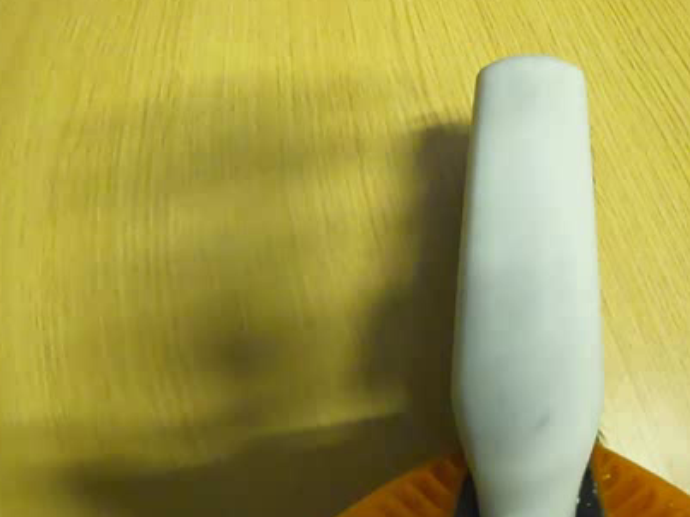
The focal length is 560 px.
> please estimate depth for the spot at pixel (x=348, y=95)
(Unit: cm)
23.0 cm
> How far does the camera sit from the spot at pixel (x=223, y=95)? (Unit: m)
0.239 m
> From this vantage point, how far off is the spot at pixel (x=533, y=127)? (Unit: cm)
13.2 cm
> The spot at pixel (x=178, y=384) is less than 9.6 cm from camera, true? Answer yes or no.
no
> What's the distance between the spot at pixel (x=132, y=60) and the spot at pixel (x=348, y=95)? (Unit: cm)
12.3 cm
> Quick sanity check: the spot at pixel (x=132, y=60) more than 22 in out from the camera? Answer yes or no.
no
